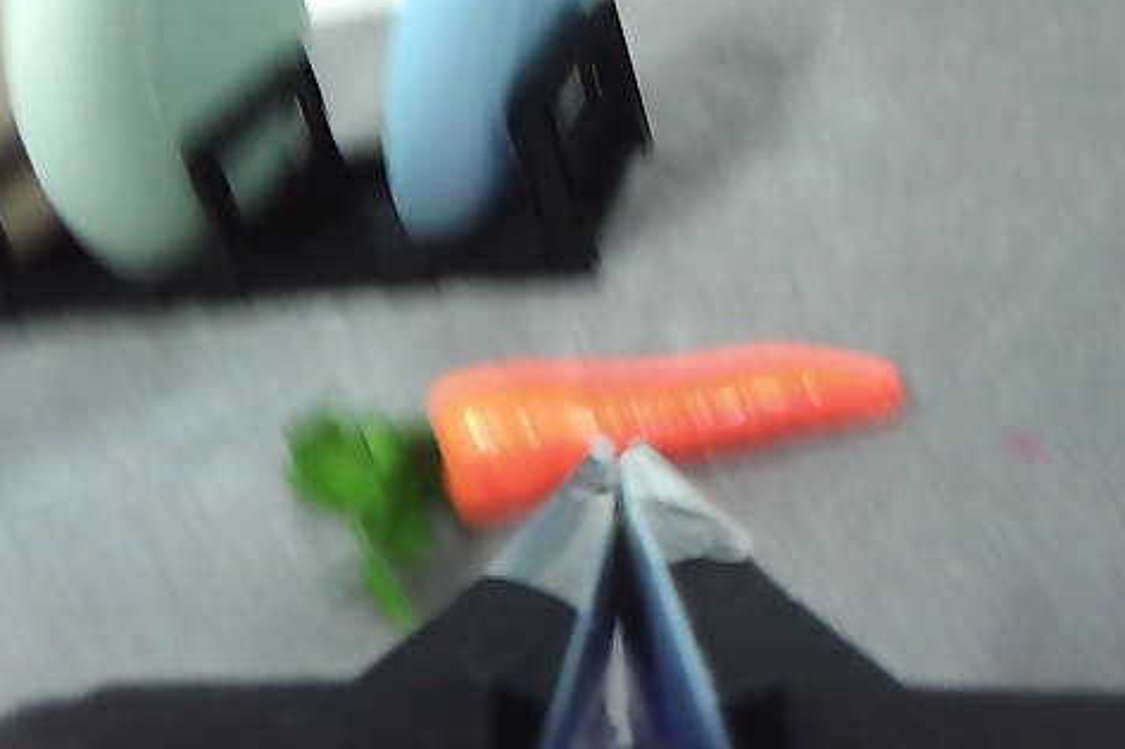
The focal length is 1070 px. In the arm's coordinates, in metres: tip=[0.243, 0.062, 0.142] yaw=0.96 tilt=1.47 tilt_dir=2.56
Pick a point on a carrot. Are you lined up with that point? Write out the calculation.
Carrot: pixel (514, 422)
Spot straight below the gripper: below the picture
Error right in the picture ≈ -0.052 m
Error up in the picture ≈ 0.147 m
Picture right, in the arm's axes = (cos(yaw), sin(yaw)) = (cos(0.96), sin(0.96)) = (0.574, 0.819)
Picture up, in the arm's axes = (-sin(yaw), cos(yaw)) = (-0.819, 0.574)
Move = error right × picture right + error up × picture up = -0.052 × (0.574, 0.819) + 0.147 × (-0.819, 0.574) = (-0.150, 0.042) m
Goal = tip + move = (0.243, 0.062) + (-0.150, 0.042) = (0.093, 0.104) m
Distance to move = √((-0.150)² + 0.042²) = 0.156 m
Lined up (within 0.02 m)? 0.156 ≥ 0.02, so no
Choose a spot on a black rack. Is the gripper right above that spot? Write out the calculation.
Black rack: pixel (329, 231)
Spot straight below the gripper: below the picture
Error right in the picture ≈ -0.162 m
Error up in the picture ≈ 0.344 m
Picture right, in the arm's axes = (cos(yaw), sin(yaw)) = (cos(0.96), sin(0.96)) = (0.574, 0.819)
Picture up, in the arm's axes = (-sin(yaw), cos(yaw)) = (-0.819, 0.574)
Move = error right × picture right + error up × picture up = -0.162 × (0.574, 0.819) + 0.344 × (-0.819, 0.574) = (-0.375, 0.065) m
Goal = tip + move = (0.243, 0.062) + (-0.375, 0.065) = (-0.132, 0.127) m
Distance to move = √((-0.375)² + 0.065²) = 0.381 m
Lined up (within 0.02 m)? 0.381 ≥ 0.02, so no
